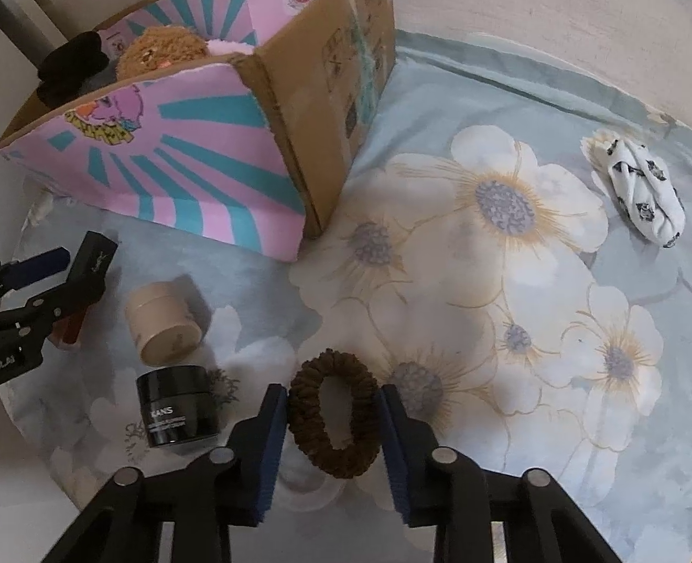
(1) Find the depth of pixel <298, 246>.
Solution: From where the picture was taken, pixel <298, 246> is about 14.3 cm away.
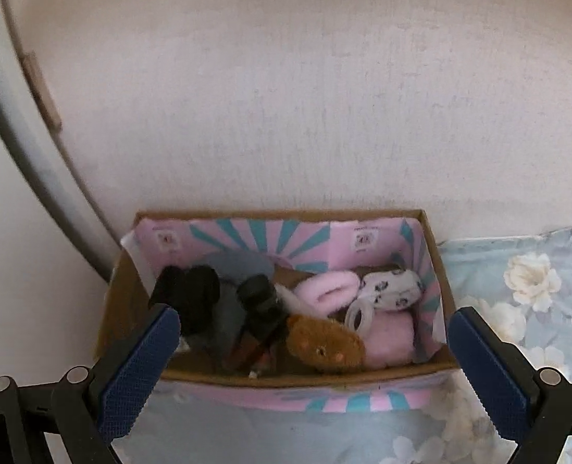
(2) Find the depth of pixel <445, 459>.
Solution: From where the picture was taken, pixel <445, 459> is about 26.2 cm away.
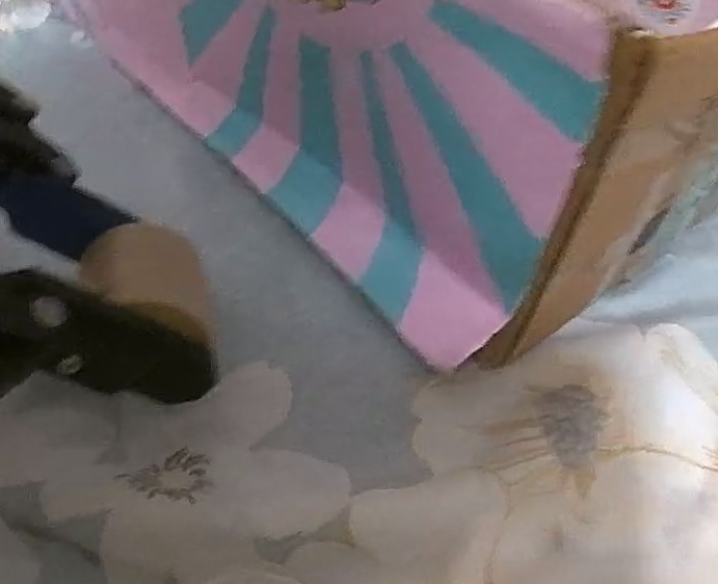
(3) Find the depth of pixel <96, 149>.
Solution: From where the picture was taken, pixel <96, 149> is about 20.5 cm away.
